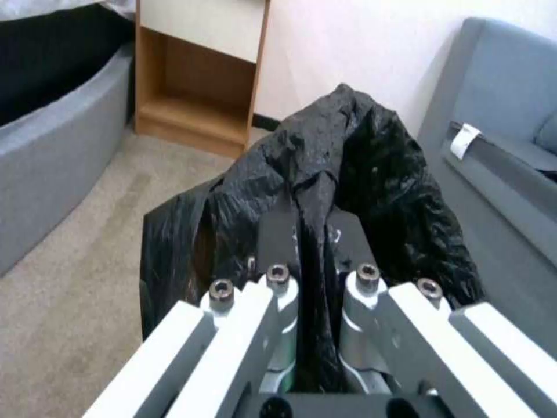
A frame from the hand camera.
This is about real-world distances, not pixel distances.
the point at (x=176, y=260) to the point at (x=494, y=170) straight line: 1.065 m
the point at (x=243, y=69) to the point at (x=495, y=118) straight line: 1.079 m
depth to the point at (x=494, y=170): 0.901 m
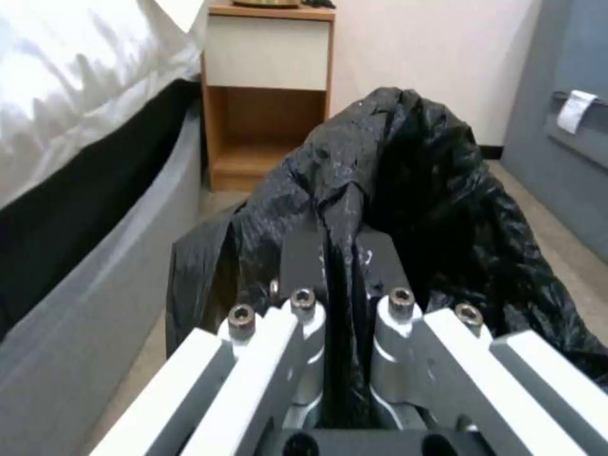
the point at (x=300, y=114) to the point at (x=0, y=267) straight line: 1.061 m
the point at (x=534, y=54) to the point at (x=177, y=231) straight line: 1.386 m
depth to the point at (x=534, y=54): 1.199 m
